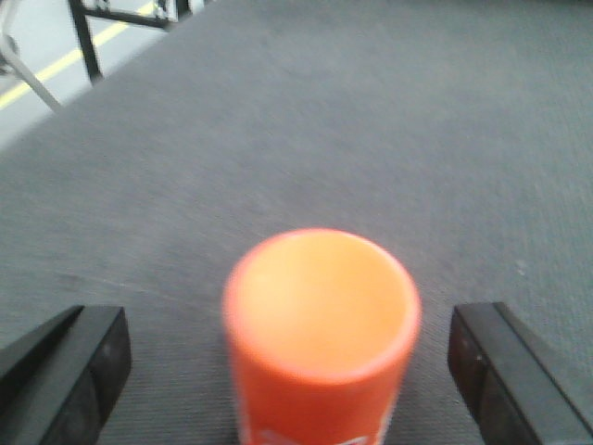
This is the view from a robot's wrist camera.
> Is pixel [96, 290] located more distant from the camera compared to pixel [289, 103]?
nope
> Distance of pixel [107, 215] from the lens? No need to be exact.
230 mm
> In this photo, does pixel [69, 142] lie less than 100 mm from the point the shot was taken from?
nope
